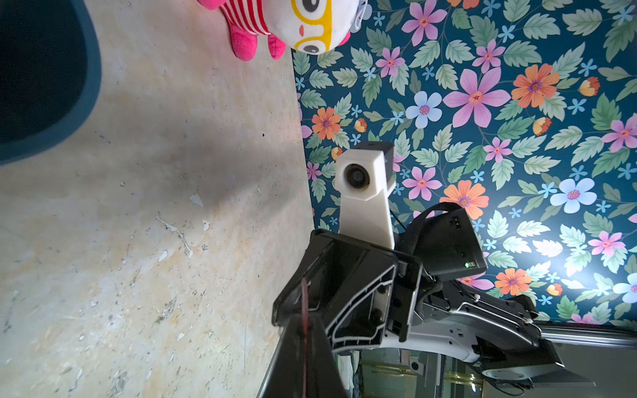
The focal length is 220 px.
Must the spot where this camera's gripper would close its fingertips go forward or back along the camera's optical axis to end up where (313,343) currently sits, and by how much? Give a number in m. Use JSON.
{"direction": "back", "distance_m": 0.021}

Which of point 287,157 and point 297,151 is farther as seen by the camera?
point 297,151

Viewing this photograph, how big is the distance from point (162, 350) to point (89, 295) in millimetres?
83

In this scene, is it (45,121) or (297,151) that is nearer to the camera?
(45,121)

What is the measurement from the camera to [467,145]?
57.5cm

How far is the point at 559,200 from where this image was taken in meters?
0.554

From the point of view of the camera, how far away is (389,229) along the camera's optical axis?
0.585ft

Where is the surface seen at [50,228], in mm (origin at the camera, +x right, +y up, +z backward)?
(-154, -15, -133)

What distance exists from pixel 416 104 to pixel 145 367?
26.96 inches

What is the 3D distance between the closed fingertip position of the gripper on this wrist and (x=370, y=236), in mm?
109

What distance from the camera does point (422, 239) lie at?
21.6cm

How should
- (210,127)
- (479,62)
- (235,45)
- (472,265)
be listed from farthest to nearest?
(479,62) > (235,45) > (210,127) > (472,265)

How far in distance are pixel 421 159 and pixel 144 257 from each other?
2.126ft

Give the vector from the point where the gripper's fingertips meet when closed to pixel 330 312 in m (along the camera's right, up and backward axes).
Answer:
(0.014, -0.015, -0.043)

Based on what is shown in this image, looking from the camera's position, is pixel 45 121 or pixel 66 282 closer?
pixel 45 121

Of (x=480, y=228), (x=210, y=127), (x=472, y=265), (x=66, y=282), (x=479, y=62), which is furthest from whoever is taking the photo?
(x=480, y=228)

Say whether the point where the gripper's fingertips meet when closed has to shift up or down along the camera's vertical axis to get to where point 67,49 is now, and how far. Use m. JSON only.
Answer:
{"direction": "up", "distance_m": 0.113}

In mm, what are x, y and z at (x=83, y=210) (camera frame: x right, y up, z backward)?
(-150, -6, -148)

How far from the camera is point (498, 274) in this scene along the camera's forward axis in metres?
0.659

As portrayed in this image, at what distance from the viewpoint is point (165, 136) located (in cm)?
21.4

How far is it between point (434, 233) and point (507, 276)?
2.191ft

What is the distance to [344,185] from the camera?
16.3 cm

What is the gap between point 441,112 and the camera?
570 millimetres

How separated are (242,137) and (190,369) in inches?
11.11

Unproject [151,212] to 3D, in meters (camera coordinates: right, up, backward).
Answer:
(-0.137, -0.009, -0.196)

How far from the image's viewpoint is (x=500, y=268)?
0.651 meters

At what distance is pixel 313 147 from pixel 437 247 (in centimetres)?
54.2
